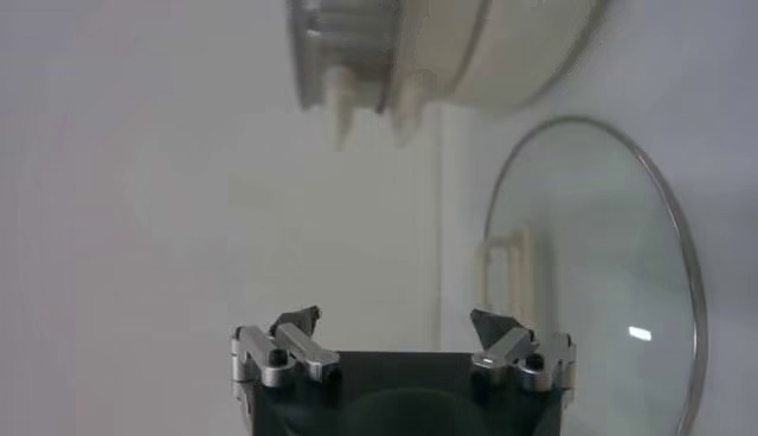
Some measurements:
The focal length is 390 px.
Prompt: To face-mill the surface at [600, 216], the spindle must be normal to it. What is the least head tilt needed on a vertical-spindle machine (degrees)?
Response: 0°

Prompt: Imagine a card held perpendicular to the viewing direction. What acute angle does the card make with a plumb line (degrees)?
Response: 9°

